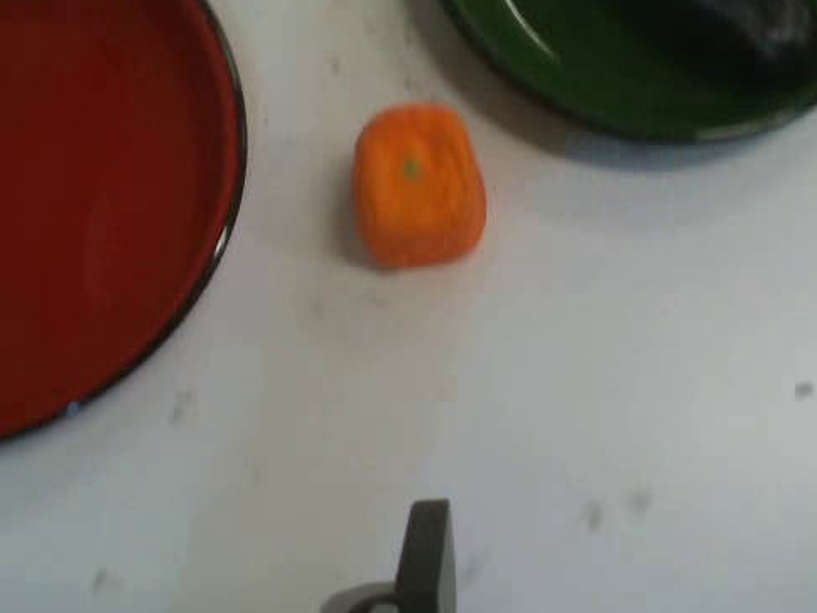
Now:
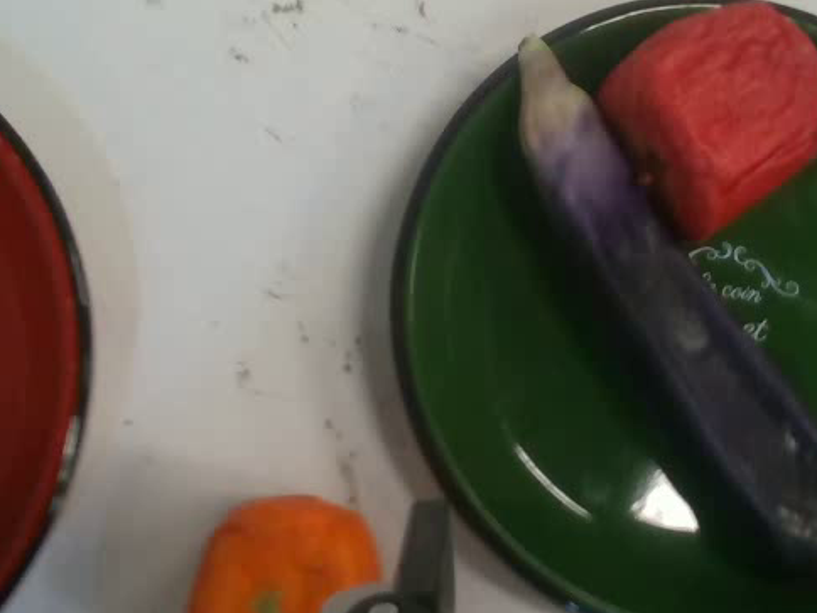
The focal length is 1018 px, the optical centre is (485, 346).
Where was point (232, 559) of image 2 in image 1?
[375, 148]
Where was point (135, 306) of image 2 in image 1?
[242, 38]
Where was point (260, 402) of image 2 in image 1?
[354, 78]
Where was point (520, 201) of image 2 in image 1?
out of view
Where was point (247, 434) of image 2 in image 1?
[352, 103]
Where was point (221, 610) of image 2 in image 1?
[380, 177]
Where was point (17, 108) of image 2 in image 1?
out of view
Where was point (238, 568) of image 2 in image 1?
[382, 151]
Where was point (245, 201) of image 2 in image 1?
out of view
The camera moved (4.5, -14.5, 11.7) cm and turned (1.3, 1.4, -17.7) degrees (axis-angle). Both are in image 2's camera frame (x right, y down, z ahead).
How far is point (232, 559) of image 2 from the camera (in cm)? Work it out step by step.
Same point in image 1: (375, 148)
Lens distortion: small
Corrected for the turn = (375, 148) rotated by (-1.3, -1.4, 17.7) degrees = (413, 143)
Disparity in y = 143 − 559 = -416 px
Pixels from centre = 143 − 346 = -203 px
Depth = (focal length × move down − pixels from centre × move ahead) / disparity = (1018 × (-14.5) − (-203) × 11.7) / (-416) = (-14761 − (-2375.1)) / (-416) = -12385.9 / (-416) = 29.8 cm
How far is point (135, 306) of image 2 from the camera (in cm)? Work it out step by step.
Same point in image 1: (242, 38)
Lens distortion: small
Corrected for the turn = (242, 38) rotated by (-1.3, -1.4, 17.7) degrees = (320, -2)
Disparity in y = -2 − 306 = -308 px
Pixels from centre = -2 − 346 = -348 px
Depth = (focal length × move down − pixels from centre × move ahead) / disparity = (1018 × (-14.5) − (-348) × 11.7) / (-308) = (-14761 − (-4071.6)) / (-308) = -10689.4 / (-308) = 34.7 cm
